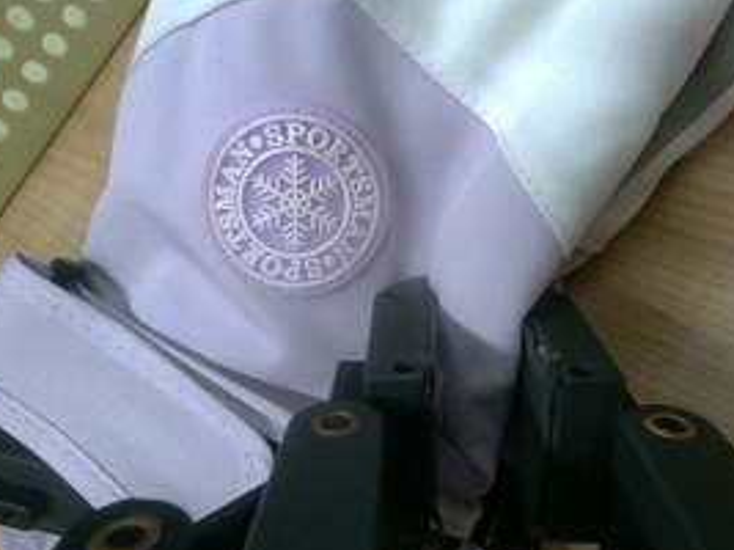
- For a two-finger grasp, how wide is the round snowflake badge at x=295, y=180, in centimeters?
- Roughly 2.7 cm.
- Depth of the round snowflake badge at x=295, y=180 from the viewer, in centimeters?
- Its depth is about 9.0 cm.
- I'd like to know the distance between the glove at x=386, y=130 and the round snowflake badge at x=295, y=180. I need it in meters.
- They're about 0.016 m apart.
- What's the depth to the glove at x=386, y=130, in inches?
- Roughly 3.6 in from the viewpoint.
